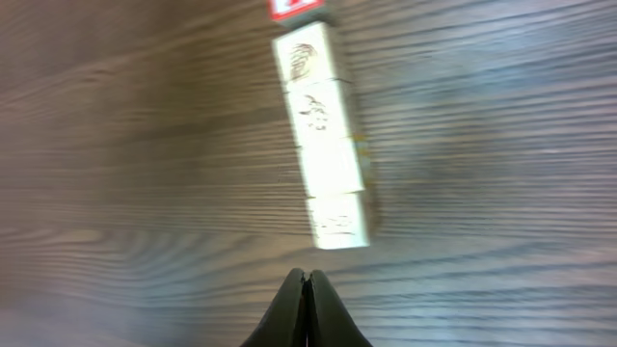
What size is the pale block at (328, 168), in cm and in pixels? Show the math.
Real span ≈ 3.2 cm
Edge pixels: (302, 173), (358, 163)
Apparent span = √((358 − 302)² + (173 − 163)²) = 57 px
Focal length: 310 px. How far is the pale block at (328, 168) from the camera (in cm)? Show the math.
Distance from the camera = focal length × real span ÷ apparent span = 310 × 3.2 ÷ 57 = 17.4 cm
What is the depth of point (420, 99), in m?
0.17
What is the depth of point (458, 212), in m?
0.17
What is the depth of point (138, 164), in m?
0.28
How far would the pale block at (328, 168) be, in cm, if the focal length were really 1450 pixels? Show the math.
Distance from the camera = focal length × real span ÷ apparent span = 1450 × 3.2 ÷ 57 = 81.4 cm
